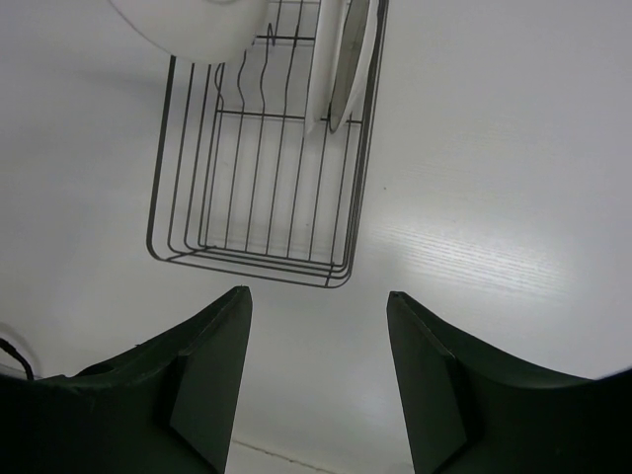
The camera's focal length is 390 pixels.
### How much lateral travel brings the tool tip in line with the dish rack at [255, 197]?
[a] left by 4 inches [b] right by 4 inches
a

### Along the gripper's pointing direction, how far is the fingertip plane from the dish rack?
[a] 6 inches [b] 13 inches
b

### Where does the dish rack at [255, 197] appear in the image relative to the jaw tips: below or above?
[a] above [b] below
a

